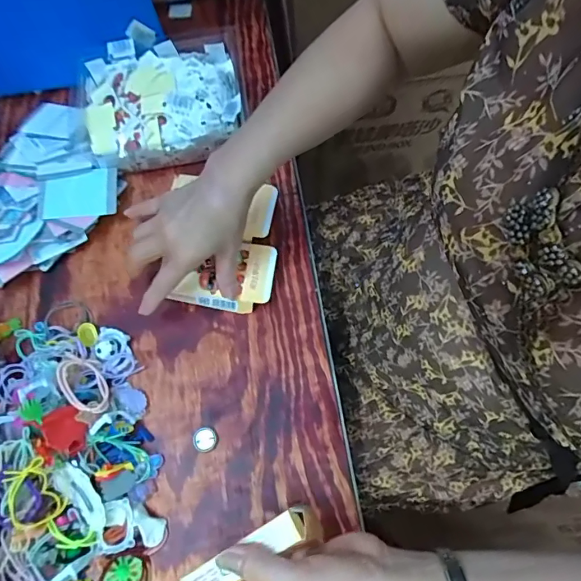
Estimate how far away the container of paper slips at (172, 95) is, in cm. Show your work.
Opposite edges: (85, 95), (241, 95)
Real span ≈ 19.8 cm
Apparent span = 241 - 85 = 156 px
Focal length ≈ 440 px
Distance from the camera = focal length * real span / apparent span = 440 * 19.8 / 156 = 55.8 cm
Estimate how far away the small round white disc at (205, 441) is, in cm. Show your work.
Opposite edges: (192, 439), (218, 439)
Real span ≈ 2.6 cm
Apparent span = 218 - 192 = 26 px
Distance from the camera = focal length * real span / apparent span = 440 * 2.6 / 26 = 44.0 cm
